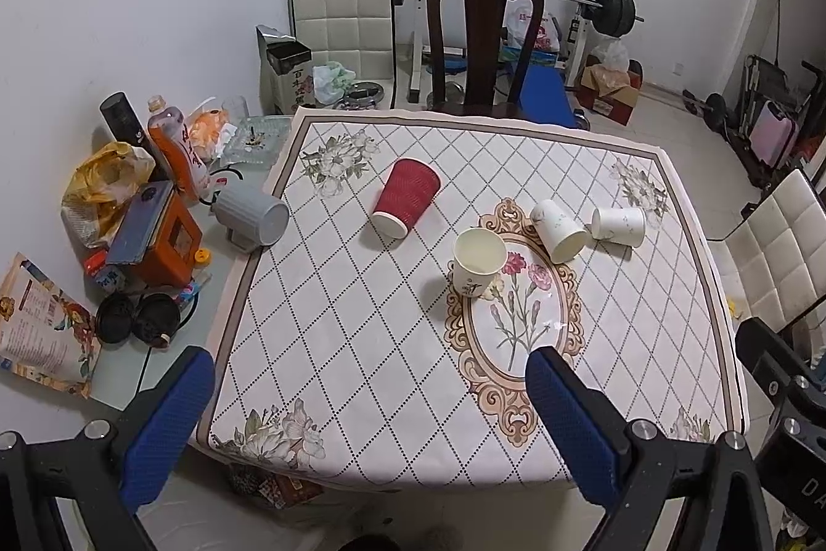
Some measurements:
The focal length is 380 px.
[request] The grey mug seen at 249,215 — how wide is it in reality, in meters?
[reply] ~0.122 m
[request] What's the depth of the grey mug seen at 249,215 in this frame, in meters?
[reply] ~0.547 m
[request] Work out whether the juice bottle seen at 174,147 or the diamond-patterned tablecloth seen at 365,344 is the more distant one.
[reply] The juice bottle
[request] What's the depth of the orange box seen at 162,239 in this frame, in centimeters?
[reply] ~49.3 cm
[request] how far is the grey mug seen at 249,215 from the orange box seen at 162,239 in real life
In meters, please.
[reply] ~0.138 m
